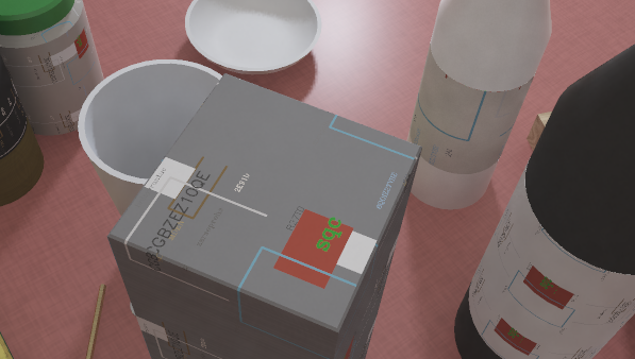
Could you check which is nearer to the camera, the jar near <39, 34> or the box near <263, 260>? -> The box
What depth does the camera see the bowl near <253, 24> at? No need to be exact. -> ~56 cm
Figure out the depth difference between the surface at <73, 139> and the closer surface at <297, 305>
No need to be exact. -> ~29 cm
I need to know which is nearer the camera, the surface at <358, 263> or the surface at <13, 33>. -> The surface at <358, 263>
